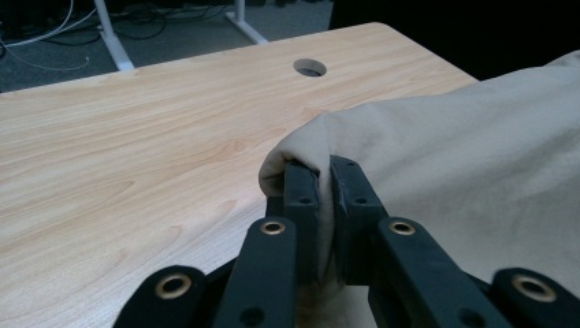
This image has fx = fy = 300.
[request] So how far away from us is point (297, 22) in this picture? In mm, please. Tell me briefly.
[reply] Point (297, 22) appears at a camera distance of 2052 mm.
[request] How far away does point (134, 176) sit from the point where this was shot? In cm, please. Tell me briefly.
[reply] Seen from the camera, point (134, 176) lies at a depth of 26.5 cm.
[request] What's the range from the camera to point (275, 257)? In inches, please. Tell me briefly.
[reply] Point (275, 257) lies at roughly 2.4 in from the camera.
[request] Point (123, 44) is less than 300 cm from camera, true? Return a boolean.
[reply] True
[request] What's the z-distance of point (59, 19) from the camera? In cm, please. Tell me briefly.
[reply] Measured from the camera, point (59, 19) is 157.8 cm away.
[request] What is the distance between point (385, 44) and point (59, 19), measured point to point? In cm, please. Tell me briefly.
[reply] The distance from point (385, 44) to point (59, 19) is 184.1 cm.
